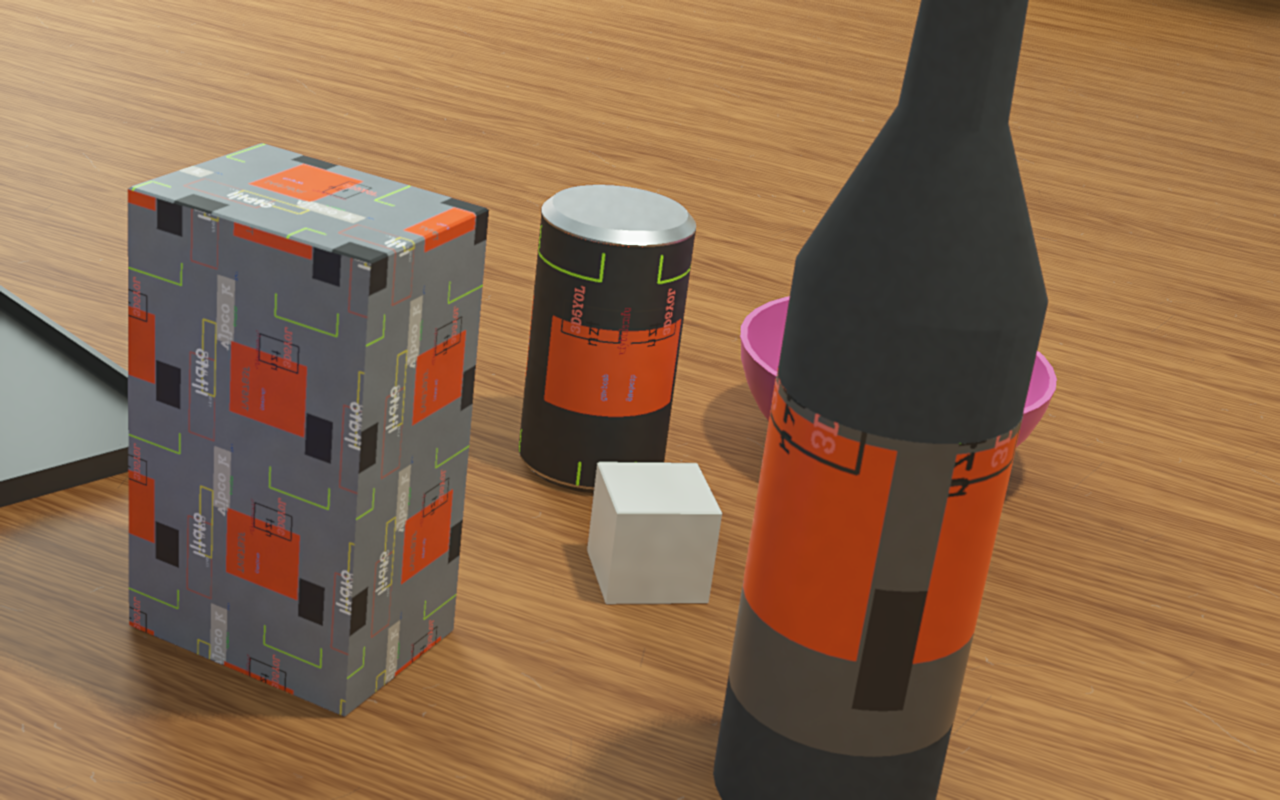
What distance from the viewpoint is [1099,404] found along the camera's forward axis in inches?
37.35

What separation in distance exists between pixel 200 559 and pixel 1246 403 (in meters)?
0.591

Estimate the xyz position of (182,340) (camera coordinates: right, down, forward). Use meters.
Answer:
(-0.151, -0.020, 0.599)

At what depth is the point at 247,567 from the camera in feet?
2.034

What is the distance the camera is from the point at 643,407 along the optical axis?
77.8 centimetres

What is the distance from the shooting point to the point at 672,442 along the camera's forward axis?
84.8cm

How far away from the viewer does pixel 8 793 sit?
1.859 ft

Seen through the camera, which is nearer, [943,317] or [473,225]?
[943,317]

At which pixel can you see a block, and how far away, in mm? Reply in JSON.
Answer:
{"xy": [653, 533], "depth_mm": 700}

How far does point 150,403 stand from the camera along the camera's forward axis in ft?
2.019

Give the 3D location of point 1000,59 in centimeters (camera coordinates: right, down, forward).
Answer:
(10.0, -9.4, 50.1)

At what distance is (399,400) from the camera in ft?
1.945

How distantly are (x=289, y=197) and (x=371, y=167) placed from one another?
576 millimetres

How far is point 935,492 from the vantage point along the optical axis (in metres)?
0.530

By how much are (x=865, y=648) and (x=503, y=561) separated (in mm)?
218

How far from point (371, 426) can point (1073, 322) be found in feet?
1.916

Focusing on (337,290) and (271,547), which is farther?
(271,547)

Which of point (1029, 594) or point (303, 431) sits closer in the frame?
point (303, 431)
